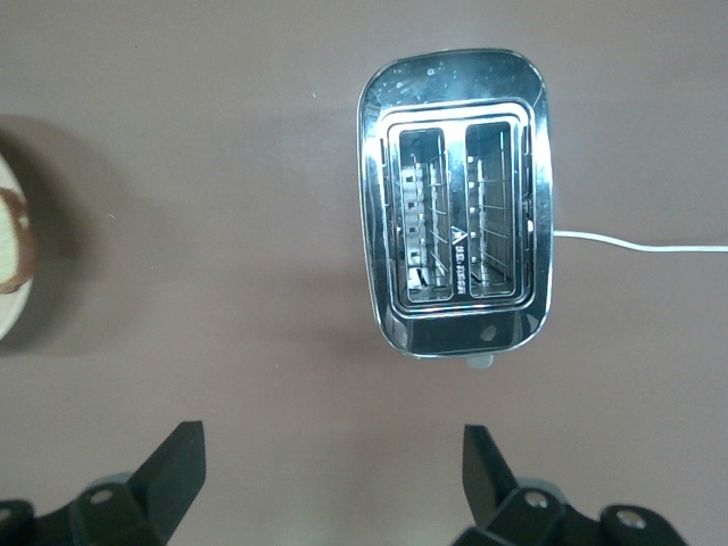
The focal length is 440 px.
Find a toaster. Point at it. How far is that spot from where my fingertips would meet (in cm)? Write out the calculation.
Where the fingertips would meet: pixel (337, 435), depth ≈ 16.4 cm
Toaster: pixel (455, 205), depth ≈ 37.2 cm
Ahead = object depth − fingertip depth = 37.2 − 16.4 = 20.8 cm
Right of the fingertips ≈ 8.6 cm
Down from the fingertips ≈ -11.8 cm
Total distance = √(ahead² + right² + down²) = √(20.8² + 8.6² + (-11.8)²) = 25.4 cm
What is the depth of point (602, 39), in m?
0.499
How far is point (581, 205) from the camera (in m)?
0.534
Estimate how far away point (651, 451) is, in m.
0.593
